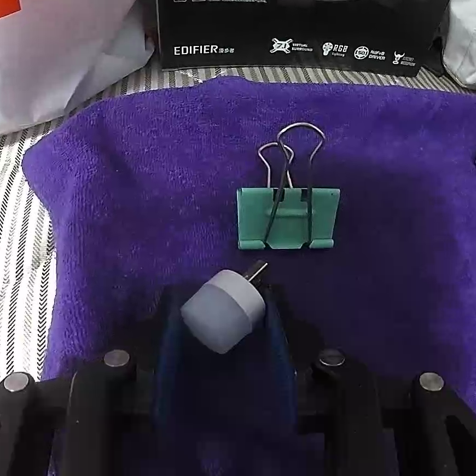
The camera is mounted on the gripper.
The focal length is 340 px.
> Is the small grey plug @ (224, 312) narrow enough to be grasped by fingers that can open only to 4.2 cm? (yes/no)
Yes
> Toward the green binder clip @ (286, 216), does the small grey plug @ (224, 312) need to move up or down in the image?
up
